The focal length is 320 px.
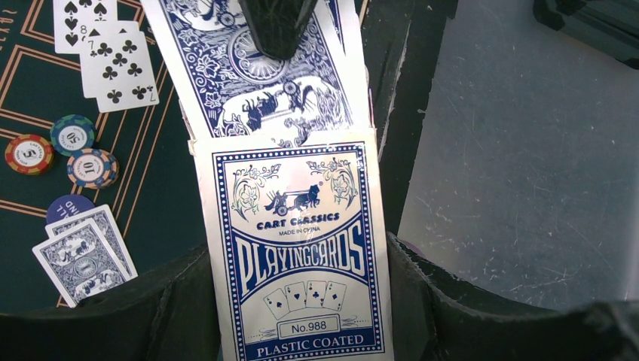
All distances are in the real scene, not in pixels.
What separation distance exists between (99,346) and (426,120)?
429mm

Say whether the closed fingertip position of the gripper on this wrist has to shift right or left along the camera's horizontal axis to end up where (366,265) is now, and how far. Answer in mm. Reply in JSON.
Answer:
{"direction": "right", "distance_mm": 23}

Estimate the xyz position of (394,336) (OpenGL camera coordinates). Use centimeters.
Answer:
(2.4, -5.2, -10.9)

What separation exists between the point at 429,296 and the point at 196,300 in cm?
6.4

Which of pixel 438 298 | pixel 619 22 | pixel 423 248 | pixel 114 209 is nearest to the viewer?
pixel 438 298

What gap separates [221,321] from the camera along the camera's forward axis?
0.358 ft

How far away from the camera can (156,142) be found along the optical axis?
366 mm

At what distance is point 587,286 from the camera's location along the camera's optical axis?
459 mm

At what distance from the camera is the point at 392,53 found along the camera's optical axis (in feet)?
1.406

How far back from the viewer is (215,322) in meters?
0.108

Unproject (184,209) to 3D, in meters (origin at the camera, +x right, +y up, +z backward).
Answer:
(-0.159, -0.030, -0.366)

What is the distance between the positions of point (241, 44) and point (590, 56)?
1.946ft

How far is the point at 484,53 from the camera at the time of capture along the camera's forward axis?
0.455 meters

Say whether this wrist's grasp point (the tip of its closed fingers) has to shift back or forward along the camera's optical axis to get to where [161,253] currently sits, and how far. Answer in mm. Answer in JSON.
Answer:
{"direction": "forward", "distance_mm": 210}

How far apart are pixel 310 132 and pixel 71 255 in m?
0.356

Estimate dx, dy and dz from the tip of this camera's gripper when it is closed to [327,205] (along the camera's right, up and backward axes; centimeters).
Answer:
(0.9, 1.6, 3.2)

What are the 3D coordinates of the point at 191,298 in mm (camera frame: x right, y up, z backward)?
(-37, -32, -89)

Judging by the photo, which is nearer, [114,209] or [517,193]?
[114,209]

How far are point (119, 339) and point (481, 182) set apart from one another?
1.500ft

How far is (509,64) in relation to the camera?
1.513ft

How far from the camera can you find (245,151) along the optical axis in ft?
0.362

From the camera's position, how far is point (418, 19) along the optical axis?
0.438 metres

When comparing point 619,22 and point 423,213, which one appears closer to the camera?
point 423,213

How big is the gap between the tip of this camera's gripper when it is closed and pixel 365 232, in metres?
0.038

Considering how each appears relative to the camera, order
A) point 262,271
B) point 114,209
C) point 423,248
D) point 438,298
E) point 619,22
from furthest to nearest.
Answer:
1. point 619,22
2. point 423,248
3. point 114,209
4. point 262,271
5. point 438,298

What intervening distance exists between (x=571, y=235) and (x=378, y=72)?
362 millimetres

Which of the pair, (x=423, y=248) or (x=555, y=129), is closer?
(x=423, y=248)
